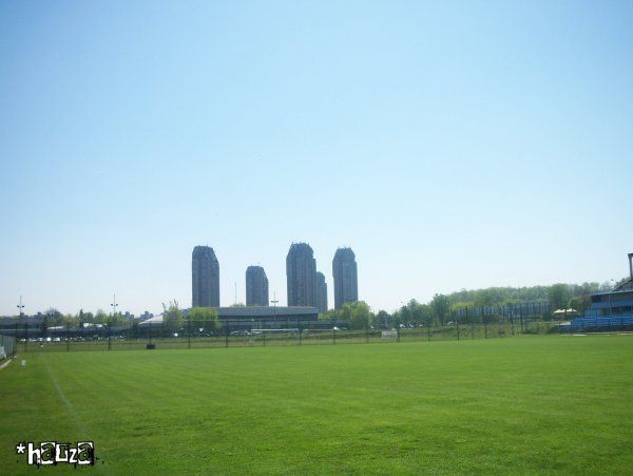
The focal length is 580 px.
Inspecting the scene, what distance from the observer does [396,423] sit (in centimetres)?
1255

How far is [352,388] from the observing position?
19453 millimetres

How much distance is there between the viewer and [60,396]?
20109 millimetres

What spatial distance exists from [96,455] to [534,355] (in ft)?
95.6

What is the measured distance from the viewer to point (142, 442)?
11438mm

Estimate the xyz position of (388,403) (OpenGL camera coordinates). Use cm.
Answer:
(194, -444, -1555)

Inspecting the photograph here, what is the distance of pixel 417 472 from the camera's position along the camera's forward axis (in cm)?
863

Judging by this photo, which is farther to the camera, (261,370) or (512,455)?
(261,370)

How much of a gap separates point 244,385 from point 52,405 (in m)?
6.78

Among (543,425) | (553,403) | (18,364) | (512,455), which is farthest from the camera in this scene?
(18,364)

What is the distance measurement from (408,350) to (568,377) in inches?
1089

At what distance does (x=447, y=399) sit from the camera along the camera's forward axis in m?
15.9

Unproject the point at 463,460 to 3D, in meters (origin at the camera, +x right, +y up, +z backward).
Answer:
(2.33, -3.52, -9.18)

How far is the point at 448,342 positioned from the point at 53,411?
56478 mm

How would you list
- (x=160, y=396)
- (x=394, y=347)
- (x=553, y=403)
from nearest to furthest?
(x=553, y=403) → (x=160, y=396) → (x=394, y=347)

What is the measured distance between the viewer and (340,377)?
947 inches

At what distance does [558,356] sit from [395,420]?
22682mm

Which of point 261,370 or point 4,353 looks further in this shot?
point 4,353

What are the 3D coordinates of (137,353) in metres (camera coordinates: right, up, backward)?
(-18.35, -11.80, -59.59)

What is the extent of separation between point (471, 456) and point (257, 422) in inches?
218

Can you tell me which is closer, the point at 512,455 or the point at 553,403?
the point at 512,455

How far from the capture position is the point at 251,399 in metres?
17.6

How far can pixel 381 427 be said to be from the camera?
1209cm
